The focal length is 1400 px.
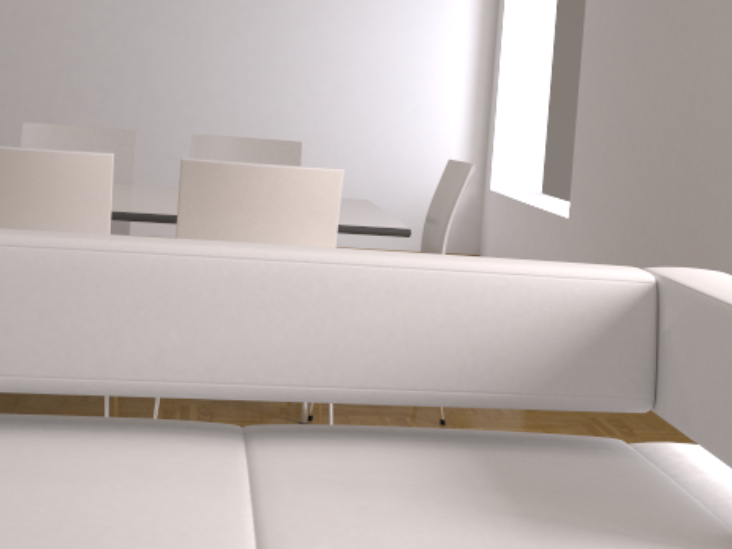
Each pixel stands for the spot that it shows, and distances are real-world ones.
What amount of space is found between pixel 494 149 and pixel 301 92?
1.51 metres

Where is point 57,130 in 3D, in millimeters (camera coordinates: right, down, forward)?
(-1304, -616, 6069)

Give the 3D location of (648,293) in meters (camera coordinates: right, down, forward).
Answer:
(0.53, 0.04, 2.60)

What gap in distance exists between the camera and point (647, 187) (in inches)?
267

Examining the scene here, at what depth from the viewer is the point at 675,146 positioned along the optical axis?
6392 mm

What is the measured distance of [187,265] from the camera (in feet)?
8.21

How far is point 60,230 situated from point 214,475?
200 cm

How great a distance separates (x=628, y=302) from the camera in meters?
2.60

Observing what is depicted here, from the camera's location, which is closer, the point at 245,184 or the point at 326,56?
the point at 245,184

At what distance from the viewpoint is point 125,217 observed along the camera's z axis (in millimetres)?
4524

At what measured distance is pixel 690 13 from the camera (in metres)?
6.27

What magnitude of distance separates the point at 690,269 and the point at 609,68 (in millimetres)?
4995

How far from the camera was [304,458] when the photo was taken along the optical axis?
243cm

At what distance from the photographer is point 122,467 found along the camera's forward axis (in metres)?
2.30

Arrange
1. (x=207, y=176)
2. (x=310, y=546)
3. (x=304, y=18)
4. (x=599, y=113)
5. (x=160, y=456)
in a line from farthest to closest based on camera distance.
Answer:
(x=304, y=18) > (x=599, y=113) > (x=207, y=176) > (x=160, y=456) > (x=310, y=546)

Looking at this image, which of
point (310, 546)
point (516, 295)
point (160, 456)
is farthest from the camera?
point (516, 295)

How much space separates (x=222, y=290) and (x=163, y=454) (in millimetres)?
304

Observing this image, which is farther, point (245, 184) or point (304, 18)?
point (304, 18)

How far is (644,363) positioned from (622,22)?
504 cm

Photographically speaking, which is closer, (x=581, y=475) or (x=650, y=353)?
(x=581, y=475)

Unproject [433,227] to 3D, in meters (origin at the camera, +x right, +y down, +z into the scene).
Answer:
(0.26, -0.18, 5.36)

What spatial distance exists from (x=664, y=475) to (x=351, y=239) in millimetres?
8241

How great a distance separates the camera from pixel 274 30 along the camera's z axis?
10.4 m
